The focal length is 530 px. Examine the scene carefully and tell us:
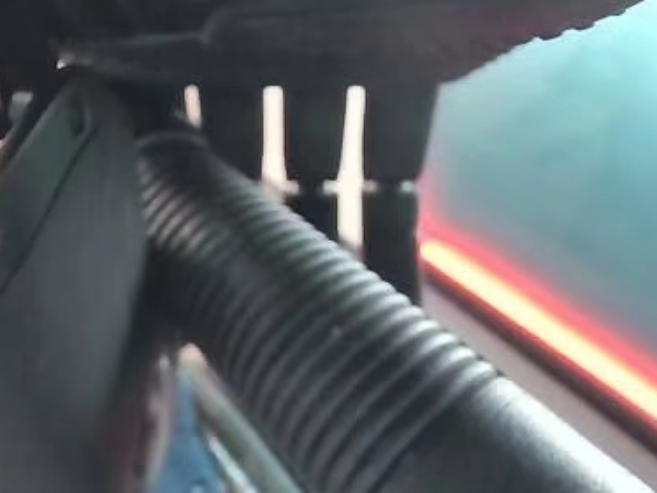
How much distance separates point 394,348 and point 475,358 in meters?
0.012

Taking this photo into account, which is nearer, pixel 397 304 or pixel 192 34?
pixel 192 34

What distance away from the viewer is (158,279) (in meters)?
0.076

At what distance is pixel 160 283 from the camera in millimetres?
76

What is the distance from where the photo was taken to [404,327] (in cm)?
7.0

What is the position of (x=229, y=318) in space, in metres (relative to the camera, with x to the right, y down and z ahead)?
(-0.013, 0.010, 0.070)

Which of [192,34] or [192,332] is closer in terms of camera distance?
[192,34]

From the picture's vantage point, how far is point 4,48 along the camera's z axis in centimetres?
4.9

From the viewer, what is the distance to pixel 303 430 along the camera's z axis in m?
0.064

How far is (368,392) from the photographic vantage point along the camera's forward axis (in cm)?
6.4

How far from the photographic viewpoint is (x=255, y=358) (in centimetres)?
6.8

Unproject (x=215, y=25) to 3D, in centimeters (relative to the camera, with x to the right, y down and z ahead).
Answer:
(-1.1, -2.2, 5.1)

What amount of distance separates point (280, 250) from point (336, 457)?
1.07 inches

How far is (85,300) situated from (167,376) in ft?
0.078

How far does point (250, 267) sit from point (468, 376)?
30mm

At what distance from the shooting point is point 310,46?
0.057 m

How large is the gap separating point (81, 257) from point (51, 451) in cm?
2.9

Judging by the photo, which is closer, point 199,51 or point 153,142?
point 199,51

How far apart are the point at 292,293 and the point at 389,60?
31 mm

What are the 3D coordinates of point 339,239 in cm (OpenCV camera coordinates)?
(0.2, -0.2, 12.2)

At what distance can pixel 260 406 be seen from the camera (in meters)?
0.067
